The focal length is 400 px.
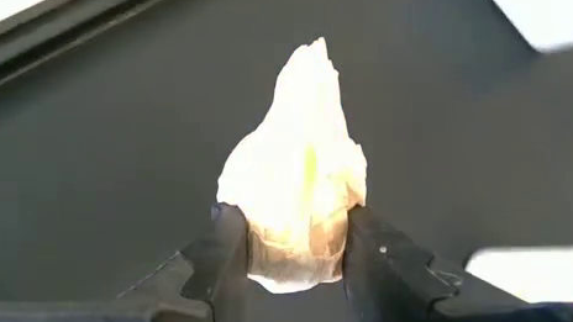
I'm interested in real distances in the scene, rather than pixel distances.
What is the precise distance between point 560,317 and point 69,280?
21.6 cm

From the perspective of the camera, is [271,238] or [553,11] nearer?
[271,238]

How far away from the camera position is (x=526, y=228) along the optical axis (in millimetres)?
308

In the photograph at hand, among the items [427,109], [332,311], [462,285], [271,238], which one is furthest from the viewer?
[427,109]

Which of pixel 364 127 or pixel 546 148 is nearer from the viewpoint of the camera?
pixel 364 127

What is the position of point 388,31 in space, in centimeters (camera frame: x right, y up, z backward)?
(7.1, 9.2, -28.6)

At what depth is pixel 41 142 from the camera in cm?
20.0

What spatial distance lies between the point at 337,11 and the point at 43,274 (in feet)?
0.779

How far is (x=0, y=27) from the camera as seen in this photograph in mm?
185

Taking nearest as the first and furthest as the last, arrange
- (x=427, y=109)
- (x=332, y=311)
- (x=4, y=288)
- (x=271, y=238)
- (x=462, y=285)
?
(x=462, y=285) → (x=271, y=238) → (x=4, y=288) → (x=332, y=311) → (x=427, y=109)

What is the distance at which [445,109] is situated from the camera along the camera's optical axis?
0.295 m

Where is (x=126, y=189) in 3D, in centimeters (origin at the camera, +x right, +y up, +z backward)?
(-8.8, -1.5, -21.3)

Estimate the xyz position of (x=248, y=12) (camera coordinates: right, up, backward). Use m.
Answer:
(-0.024, 0.094, -0.249)

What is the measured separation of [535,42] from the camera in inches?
12.77

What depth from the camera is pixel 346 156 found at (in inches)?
4.14

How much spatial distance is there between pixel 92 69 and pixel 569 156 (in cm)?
35.7

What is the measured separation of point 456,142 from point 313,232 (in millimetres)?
232

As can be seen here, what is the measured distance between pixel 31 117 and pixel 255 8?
0.477 feet

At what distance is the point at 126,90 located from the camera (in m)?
0.218

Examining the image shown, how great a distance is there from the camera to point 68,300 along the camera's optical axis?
0.198 meters

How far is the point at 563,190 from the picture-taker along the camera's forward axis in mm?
326

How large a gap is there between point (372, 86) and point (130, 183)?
168mm
